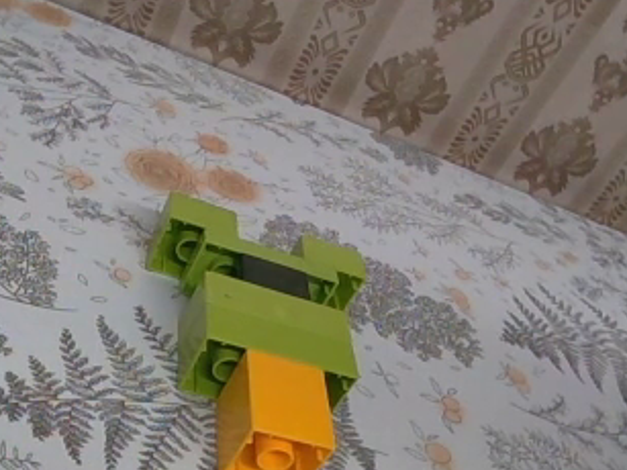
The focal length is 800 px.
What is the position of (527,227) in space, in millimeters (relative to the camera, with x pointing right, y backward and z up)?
(151, -584, 4)

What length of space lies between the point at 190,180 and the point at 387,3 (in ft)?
0.79

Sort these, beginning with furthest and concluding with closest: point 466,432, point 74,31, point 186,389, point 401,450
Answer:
point 74,31 → point 466,432 → point 401,450 → point 186,389

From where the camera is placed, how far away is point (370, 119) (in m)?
0.64

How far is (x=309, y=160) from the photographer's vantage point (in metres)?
0.51

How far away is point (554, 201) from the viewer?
69.4cm

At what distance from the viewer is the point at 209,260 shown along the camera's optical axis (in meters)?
0.34

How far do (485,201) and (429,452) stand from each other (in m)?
0.28

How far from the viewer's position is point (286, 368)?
0.29 meters

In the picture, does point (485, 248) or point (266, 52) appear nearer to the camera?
point (485, 248)

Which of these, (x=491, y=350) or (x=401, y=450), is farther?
(x=491, y=350)

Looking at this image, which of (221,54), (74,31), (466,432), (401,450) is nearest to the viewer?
(401,450)

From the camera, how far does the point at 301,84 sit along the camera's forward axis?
61.3cm

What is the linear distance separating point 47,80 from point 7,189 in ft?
0.36

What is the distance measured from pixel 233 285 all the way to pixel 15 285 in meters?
0.09

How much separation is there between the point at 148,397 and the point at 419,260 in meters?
0.22

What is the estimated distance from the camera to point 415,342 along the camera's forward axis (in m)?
0.40

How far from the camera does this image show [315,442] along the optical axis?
0.882ft

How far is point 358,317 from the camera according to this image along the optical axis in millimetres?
396

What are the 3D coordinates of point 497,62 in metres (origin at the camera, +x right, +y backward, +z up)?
(0.135, -0.617, 0.127)

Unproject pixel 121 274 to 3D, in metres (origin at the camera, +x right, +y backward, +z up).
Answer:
(-0.083, -0.338, -0.017)

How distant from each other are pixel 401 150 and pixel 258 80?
120 millimetres

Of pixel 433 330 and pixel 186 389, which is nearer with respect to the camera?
pixel 186 389
